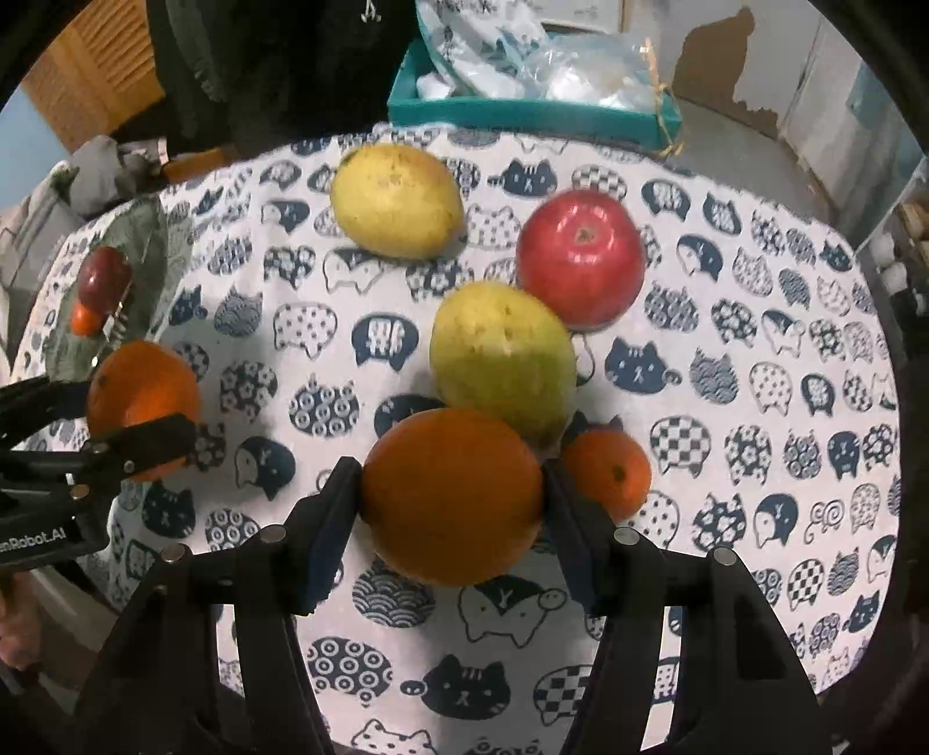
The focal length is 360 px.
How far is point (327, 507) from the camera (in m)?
0.085
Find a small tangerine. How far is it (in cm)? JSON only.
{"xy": [607, 471], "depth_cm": 13.1}
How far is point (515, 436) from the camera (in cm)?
11.1
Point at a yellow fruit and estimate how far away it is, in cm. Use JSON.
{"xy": [398, 201], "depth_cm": 16.8}
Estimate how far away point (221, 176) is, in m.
0.271
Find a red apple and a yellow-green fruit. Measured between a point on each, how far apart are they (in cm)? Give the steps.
Red apple: at (581, 256), depth ≈ 15.1 cm
Yellow-green fruit: at (503, 366), depth ≈ 13.3 cm
Gap in the image plane ≈ 6.6 cm
Depth gap = 15.1 - 13.3 = 1.8 cm
Distance = √(gap in the image plane² + depth gap²) = √(6.6² + 1.8²) = 6.8 cm
